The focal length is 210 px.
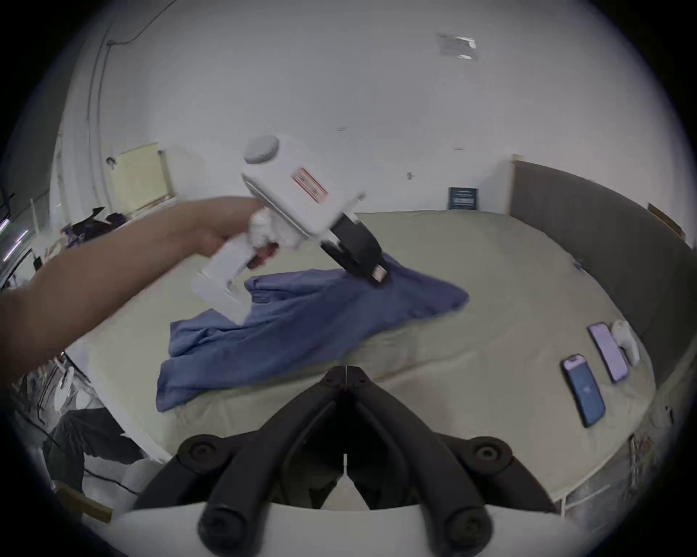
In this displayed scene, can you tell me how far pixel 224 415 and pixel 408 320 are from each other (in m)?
0.386

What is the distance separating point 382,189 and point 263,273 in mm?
774

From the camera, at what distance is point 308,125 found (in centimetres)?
89.3

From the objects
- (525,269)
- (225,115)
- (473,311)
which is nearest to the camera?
(473,311)

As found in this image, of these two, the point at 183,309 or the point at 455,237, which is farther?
the point at 455,237

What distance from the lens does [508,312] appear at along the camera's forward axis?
1.189 feet

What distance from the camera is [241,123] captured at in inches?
35.13

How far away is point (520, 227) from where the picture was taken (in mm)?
680

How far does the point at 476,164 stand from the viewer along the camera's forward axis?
2.848 ft

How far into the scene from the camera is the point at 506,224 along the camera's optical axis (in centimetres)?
73.7

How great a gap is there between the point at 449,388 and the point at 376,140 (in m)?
1.088

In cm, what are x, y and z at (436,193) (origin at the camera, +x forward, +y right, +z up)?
(100.7, 48.2, 46.7)

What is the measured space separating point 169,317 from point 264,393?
47.7cm

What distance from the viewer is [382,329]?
0.380 meters

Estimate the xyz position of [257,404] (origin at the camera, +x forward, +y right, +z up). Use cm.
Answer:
(27.8, -14.9, -20.6)

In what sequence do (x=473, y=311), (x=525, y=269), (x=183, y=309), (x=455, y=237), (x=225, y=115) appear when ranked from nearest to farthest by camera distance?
(x=473, y=311) → (x=525, y=269) → (x=183, y=309) → (x=455, y=237) → (x=225, y=115)

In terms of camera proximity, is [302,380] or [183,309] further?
[183,309]

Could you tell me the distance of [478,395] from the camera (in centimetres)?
24.7

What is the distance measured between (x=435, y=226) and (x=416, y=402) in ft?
2.365

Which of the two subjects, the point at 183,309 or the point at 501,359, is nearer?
the point at 501,359

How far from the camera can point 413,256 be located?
61.1cm

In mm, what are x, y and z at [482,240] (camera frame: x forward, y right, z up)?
(642, 490, 141)

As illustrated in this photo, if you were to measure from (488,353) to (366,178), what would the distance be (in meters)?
0.998
